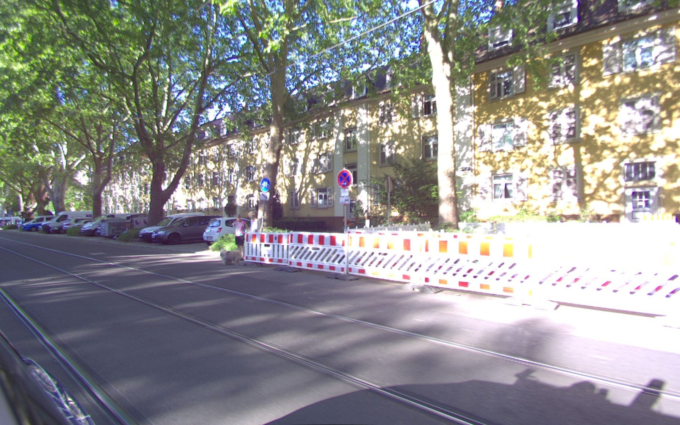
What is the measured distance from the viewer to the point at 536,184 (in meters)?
19.2

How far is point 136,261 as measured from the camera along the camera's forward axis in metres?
12.1

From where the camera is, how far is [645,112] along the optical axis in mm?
16340

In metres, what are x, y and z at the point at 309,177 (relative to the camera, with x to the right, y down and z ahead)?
(-2.24, -2.94, 31.43)

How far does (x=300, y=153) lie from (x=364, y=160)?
24.4ft

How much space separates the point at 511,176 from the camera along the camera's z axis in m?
20.5

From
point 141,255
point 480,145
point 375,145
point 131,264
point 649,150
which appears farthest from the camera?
point 375,145

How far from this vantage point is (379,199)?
87.1ft

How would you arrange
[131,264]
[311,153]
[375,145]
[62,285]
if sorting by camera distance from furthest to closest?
1. [311,153]
2. [375,145]
3. [131,264]
4. [62,285]

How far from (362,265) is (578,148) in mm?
14470

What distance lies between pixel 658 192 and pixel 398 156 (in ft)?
46.6

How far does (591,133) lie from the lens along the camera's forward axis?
1759 cm

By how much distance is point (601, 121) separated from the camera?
17336mm

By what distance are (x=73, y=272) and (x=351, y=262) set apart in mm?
7797

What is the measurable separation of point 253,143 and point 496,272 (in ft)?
107

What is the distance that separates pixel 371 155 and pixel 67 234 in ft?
95.2

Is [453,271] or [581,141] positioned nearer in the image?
[453,271]

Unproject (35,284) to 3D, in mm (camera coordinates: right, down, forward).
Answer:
(-6802, 1611, 8038)

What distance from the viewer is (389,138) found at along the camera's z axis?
85.1 feet

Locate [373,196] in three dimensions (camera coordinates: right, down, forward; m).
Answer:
(2.90, -1.13, 26.78)

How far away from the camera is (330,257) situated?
12706 millimetres

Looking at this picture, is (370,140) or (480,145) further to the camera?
(370,140)

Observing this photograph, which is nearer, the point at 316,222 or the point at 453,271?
the point at 453,271
